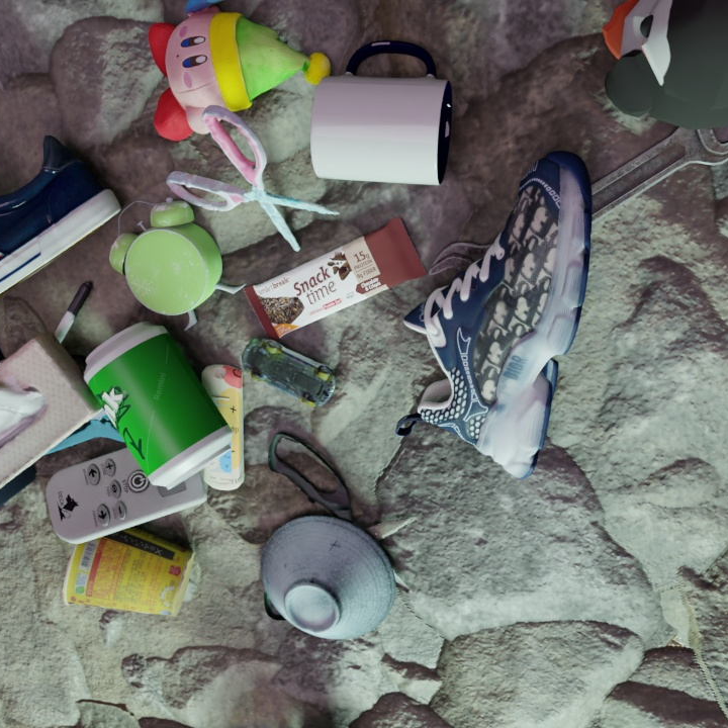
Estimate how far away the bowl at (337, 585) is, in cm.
88.2
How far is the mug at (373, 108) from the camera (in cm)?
72.5
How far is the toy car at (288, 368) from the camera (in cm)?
84.5
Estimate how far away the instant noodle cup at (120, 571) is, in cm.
94.0
